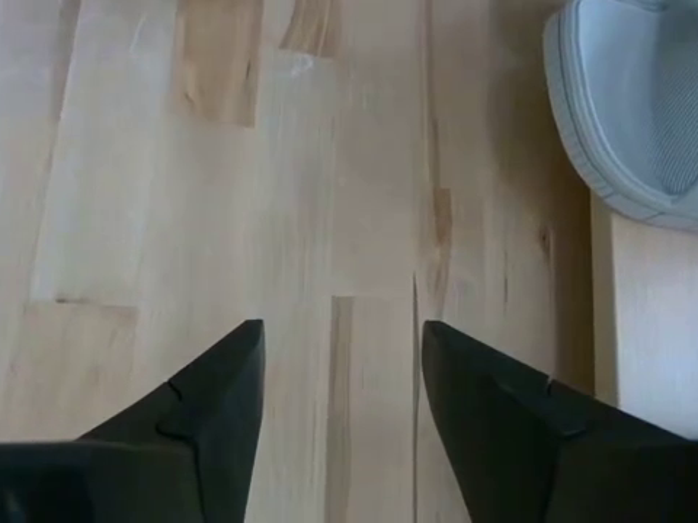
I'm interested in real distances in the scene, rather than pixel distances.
- Measure the straight-line distance from point <125, 214> to point <544, 420>.
- 19.2 cm.
- Measure the straight-line distance from point <665, 26> to point <221, 375>.
- 26.2 cm.
- Measure the straight-line distance from point <521, 148> to point <378, 419>.
- 17.7 cm.
- Tell me the distance from the viewpoint to point <665, 26>.
- 23.1 cm.
- What's the depth to point <207, 196>?
- 21.9 cm.
- How much distance separates the camera from point <125, 214>?
- 20.4 cm.
